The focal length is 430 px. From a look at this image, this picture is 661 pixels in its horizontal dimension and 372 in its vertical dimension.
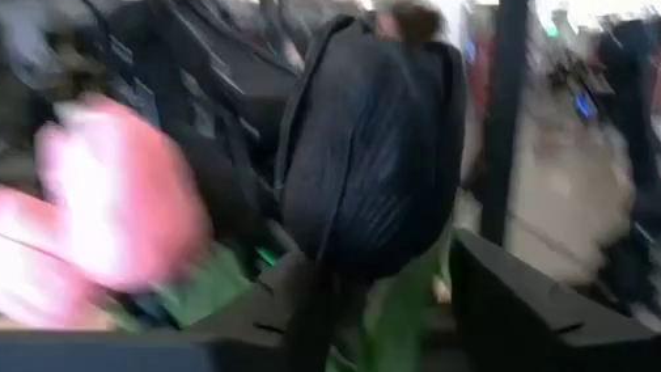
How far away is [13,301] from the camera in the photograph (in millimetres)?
141

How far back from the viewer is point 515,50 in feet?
1.444

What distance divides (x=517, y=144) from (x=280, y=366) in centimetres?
48.1

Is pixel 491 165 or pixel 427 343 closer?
pixel 491 165

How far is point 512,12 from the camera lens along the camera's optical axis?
430 millimetres

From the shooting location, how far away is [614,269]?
60.1cm

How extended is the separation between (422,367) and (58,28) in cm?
546.5

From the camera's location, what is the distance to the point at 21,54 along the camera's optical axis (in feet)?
15.009

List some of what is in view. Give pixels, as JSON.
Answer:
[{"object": "dark tulip", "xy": [371, 146]}, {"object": "pink heads", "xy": [110, 204]}]

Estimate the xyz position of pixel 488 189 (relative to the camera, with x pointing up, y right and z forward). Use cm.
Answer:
(-0.4, 18.7, 48.6)

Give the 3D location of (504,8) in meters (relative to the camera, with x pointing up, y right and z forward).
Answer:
(0.188, 0.185, 0.431)

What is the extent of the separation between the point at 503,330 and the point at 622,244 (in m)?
0.661

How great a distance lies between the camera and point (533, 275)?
7.5 centimetres

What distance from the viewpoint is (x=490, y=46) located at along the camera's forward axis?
1.477ft

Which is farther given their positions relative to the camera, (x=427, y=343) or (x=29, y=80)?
(x=29, y=80)

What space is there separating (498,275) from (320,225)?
38 millimetres

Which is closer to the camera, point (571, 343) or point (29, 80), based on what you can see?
point (571, 343)

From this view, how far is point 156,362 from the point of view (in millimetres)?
36
